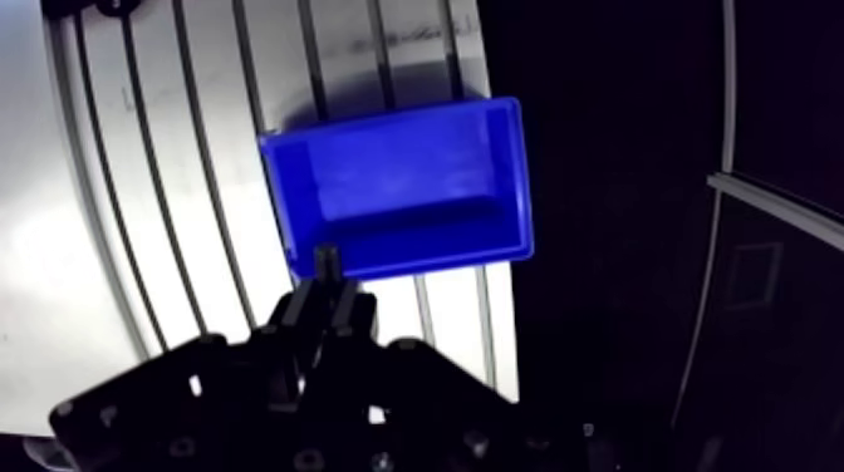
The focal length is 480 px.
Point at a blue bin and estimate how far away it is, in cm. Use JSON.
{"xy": [400, 183], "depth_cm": 36.2}
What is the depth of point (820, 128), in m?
0.982
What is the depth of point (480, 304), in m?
0.405
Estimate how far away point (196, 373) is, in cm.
12.0
